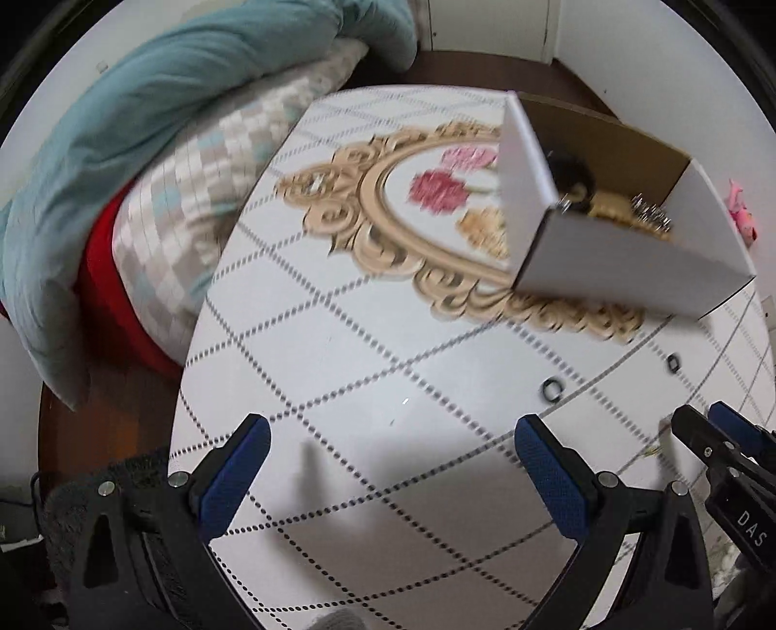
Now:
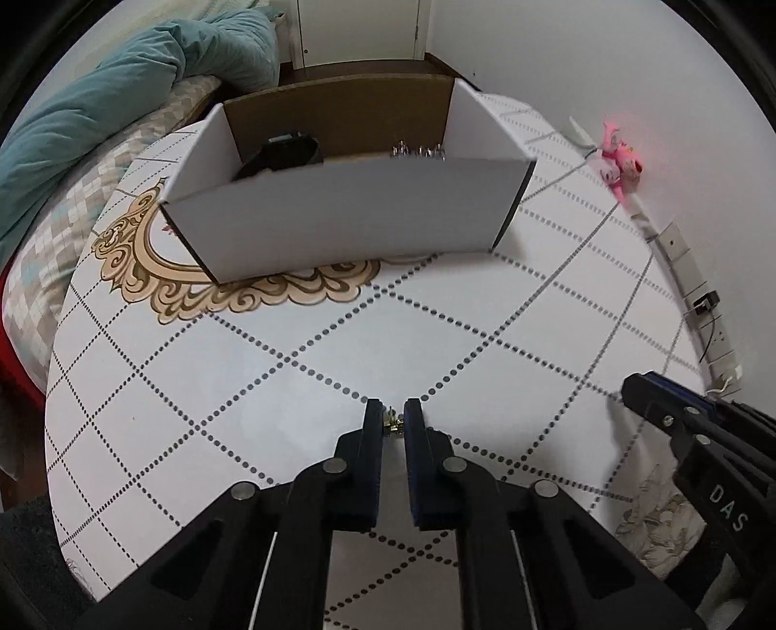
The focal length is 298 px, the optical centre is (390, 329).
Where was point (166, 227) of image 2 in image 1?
[413, 197]
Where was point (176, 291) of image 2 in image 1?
[455, 281]
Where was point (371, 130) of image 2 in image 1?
[623, 175]
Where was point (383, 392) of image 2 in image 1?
[644, 424]
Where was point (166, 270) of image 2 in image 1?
[429, 249]
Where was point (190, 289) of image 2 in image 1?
[477, 285]
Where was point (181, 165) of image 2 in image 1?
[541, 161]
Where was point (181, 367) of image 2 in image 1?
[475, 374]
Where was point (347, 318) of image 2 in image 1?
[625, 358]
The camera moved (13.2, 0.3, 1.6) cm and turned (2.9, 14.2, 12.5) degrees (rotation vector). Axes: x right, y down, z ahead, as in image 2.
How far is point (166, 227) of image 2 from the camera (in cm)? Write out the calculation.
Match in image 1: (413, 197)
Lens distortion: too large to triangulate
Depth by eye: about 18.3 cm
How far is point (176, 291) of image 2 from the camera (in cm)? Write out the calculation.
Match in image 1: (455, 281)
Lens distortion: too large to triangulate
Depth by eye: about 15.9 cm
